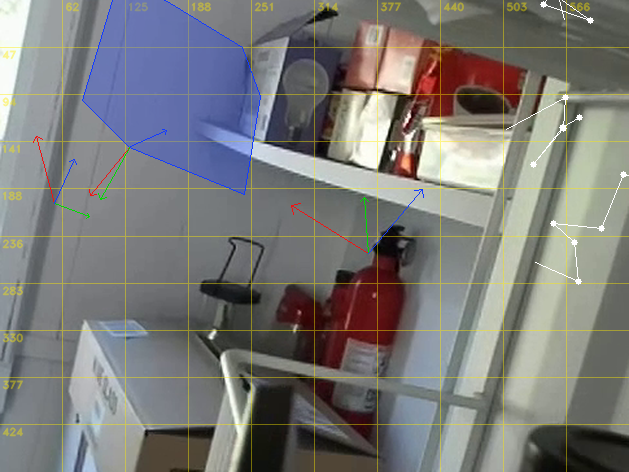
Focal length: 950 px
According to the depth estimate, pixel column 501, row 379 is 38.3 centimeters from the camera.
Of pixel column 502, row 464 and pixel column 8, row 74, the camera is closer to pixel column 502, row 464.
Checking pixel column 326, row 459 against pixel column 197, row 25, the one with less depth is pixel column 326, row 459.
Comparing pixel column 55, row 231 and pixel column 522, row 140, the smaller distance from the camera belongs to pixel column 522, row 140.
